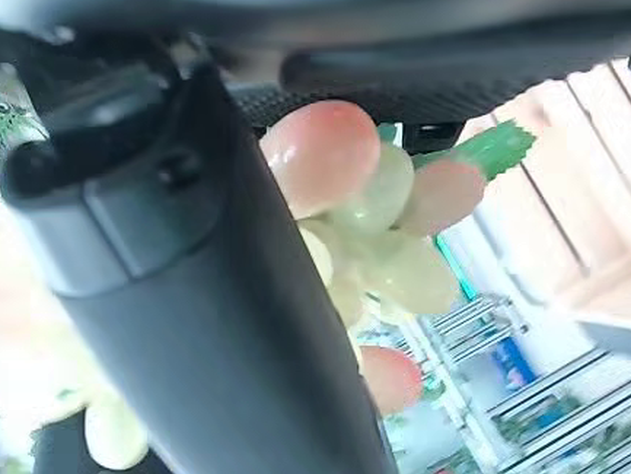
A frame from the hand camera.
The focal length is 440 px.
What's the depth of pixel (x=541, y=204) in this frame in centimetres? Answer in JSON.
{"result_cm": 61.0}
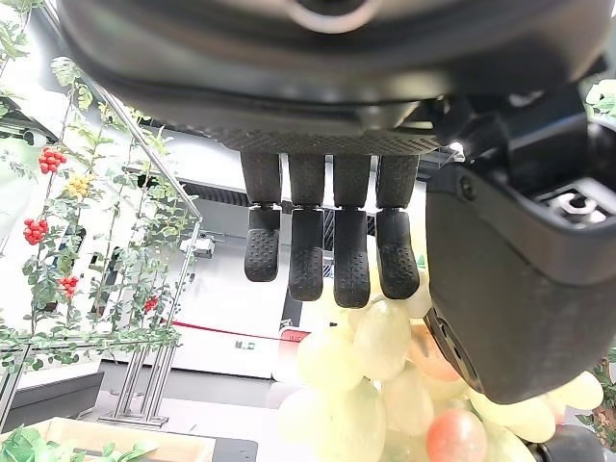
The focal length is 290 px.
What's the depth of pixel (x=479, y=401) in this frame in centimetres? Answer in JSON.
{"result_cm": 11.6}
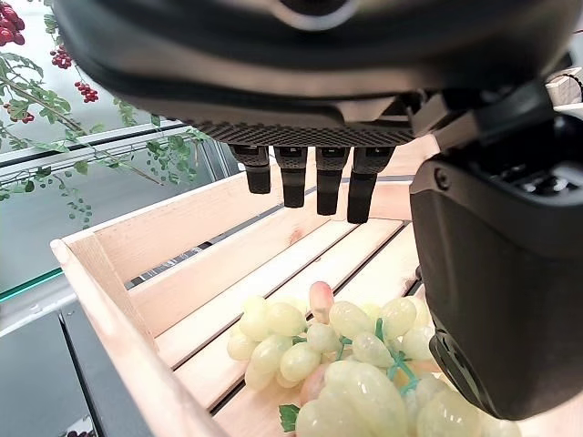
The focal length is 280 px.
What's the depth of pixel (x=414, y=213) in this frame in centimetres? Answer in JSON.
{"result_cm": 8.1}
